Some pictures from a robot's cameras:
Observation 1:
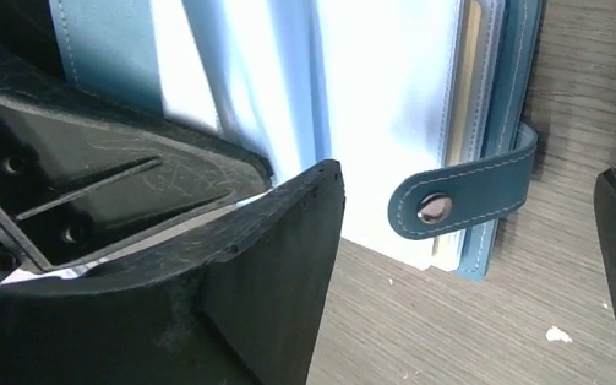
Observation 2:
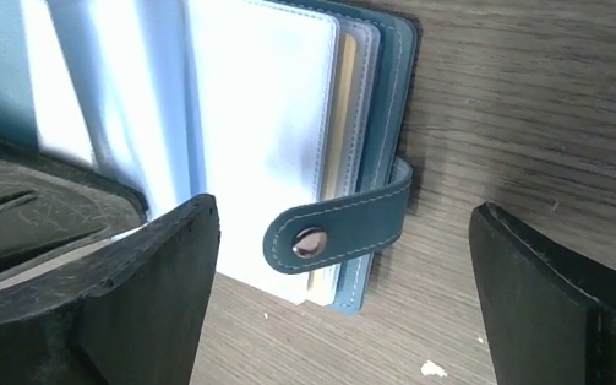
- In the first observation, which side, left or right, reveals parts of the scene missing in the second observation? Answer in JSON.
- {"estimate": "left"}
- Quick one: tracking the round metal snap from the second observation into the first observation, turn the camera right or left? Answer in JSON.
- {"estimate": "right"}
